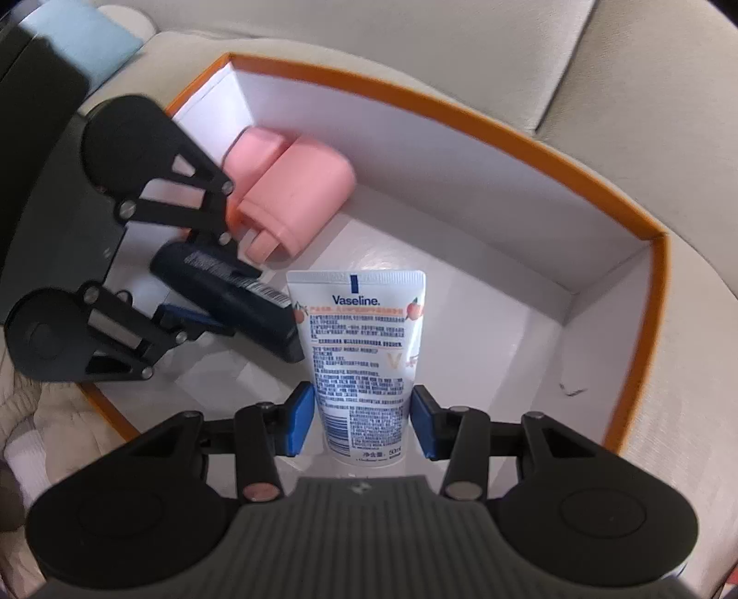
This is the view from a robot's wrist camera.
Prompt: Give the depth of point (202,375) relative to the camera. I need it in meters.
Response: 0.217 meters

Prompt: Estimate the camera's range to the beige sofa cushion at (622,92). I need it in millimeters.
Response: 209 millimeters

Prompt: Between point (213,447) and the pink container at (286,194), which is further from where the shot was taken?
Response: the pink container at (286,194)

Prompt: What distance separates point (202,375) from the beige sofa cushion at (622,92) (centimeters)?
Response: 43.7 centimeters

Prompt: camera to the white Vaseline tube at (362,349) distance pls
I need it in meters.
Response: 0.118 meters

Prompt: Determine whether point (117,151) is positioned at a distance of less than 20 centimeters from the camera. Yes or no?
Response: yes

